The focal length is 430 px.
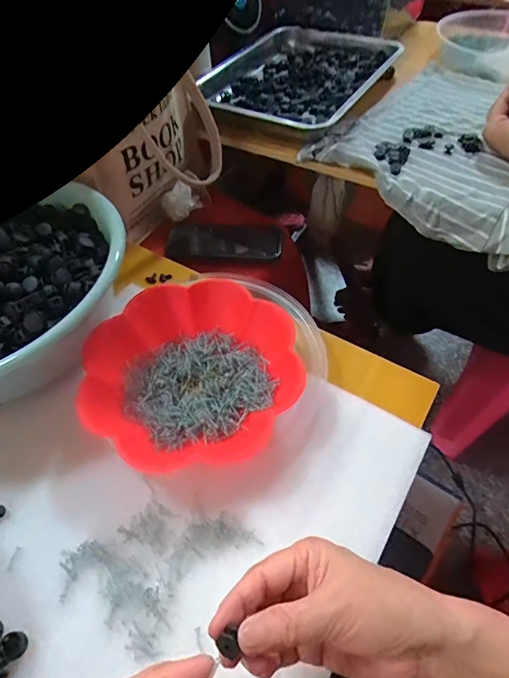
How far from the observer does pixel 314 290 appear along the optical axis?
1.133 metres

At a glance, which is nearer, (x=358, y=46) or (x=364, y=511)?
(x=364, y=511)

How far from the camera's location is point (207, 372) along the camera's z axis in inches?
17.25

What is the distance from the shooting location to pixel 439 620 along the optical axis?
10.11 inches

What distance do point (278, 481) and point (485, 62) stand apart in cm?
76.9

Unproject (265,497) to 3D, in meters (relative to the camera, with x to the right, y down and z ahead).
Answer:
(0.009, 0.139, 0.375)

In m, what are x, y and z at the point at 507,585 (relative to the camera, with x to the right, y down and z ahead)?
(0.387, 0.377, 0.653)

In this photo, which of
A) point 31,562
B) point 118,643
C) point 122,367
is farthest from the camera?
point 122,367

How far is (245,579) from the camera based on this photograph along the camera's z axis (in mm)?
268

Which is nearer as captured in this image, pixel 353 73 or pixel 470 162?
pixel 470 162

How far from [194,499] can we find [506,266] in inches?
18.07

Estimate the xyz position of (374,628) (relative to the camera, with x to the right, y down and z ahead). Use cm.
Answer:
(6.8, 16.5, 24.3)

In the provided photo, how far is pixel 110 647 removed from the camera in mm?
318

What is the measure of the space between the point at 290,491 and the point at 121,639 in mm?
170

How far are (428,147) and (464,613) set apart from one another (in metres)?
0.565

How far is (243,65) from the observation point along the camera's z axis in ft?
2.629

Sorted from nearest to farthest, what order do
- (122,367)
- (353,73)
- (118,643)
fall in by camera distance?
(118,643)
(122,367)
(353,73)

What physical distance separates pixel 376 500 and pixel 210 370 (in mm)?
199

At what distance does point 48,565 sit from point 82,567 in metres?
0.028

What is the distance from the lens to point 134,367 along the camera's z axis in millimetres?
441

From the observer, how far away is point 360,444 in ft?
1.329

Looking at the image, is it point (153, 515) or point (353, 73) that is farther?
point (353, 73)

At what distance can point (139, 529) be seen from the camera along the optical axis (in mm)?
365
